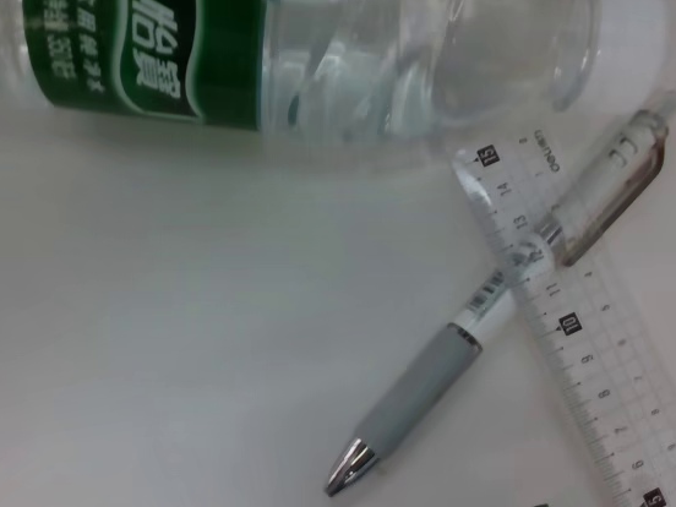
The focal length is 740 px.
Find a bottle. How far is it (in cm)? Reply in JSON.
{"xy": [344, 63], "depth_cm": 17.8}
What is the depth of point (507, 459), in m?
0.20
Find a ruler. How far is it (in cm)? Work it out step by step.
Pixel: (614, 382)
Opposite edges: (548, 366), (641, 322)
Apparent size = √((641 - 548)² + (366 - 322)²) = 103 px
True size ≈ 2.8 cm
Distance = focal length × true size / apparent size = 740 × 2.8 / 103 = 20.1 cm
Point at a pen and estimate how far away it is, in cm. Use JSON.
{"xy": [622, 170], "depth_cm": 20.6}
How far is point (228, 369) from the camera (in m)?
0.20
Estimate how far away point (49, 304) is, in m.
0.20
